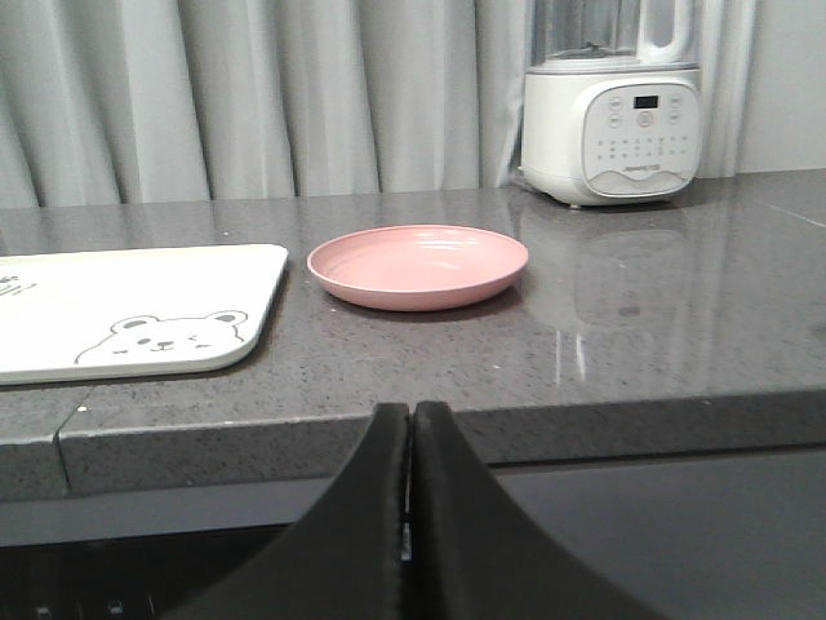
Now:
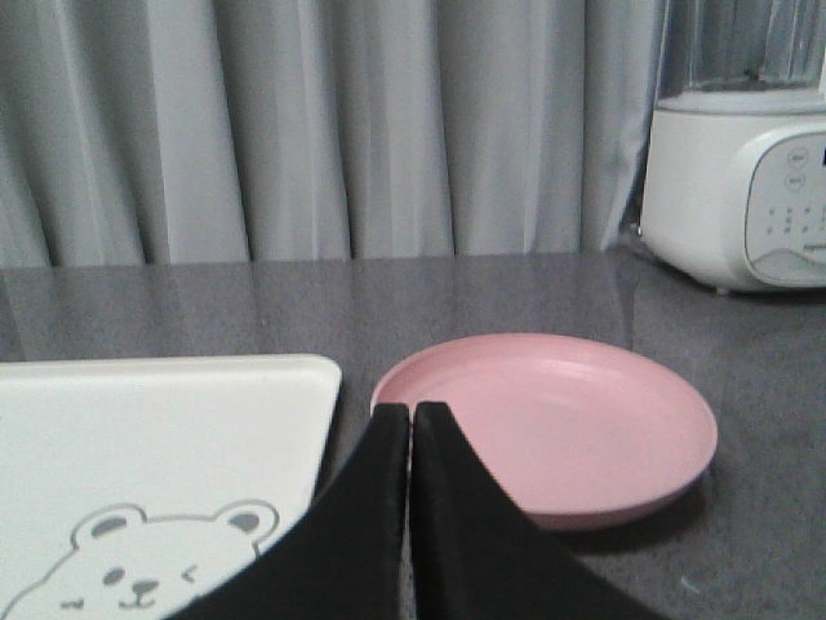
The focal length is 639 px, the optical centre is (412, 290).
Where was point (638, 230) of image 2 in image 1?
[521, 169]
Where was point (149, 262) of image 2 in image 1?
[124, 203]
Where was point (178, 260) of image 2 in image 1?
[150, 200]
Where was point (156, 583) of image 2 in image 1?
[172, 342]
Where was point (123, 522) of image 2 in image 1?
[144, 322]
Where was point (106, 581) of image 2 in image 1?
[139, 343]
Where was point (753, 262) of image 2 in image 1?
[589, 181]
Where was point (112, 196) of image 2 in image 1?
[93, 148]
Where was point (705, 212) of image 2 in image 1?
[557, 147]
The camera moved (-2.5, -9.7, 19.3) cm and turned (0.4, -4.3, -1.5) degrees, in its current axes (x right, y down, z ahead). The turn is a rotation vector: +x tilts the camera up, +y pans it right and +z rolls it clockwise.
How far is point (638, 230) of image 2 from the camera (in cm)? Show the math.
In image 1: (521, 169)
Lens distortion: small
Without the rotation = (521, 169) rotated by (-0.4, 4.3, 1.5) degrees = (574, 175)
Disparity in x = 574 - 638 = -64 px
Pixels from centre = 574 - 412 = 162 px
Depth = (focal length · move right - pixels from centre · move ahead) / disparity = (639 · (-2.5) - 162 · 19.3) / (-64) = (-1597.5 - 3126.6) / (-64) = -4724.1 / (-64) = 73.8 cm
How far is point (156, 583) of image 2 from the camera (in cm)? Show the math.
In image 1: (172, 342)
Lens distortion: small
Without the rotation = (172, 342) rotated by (-0.4, 4.3, 1.5) degrees = (224, 340)
Disparity in y = 340 - 583 = -243 px
Pixels from centre = 340 - 290 = 50 px
Depth = (focal length · move down - pixels from centre · move ahead) / disparity = (639 · (-9.7) - 50 · 19.3) / (-243) = (-6198.3 - 965) / (-243) = -7163.3 / (-243) = 29.5 cm
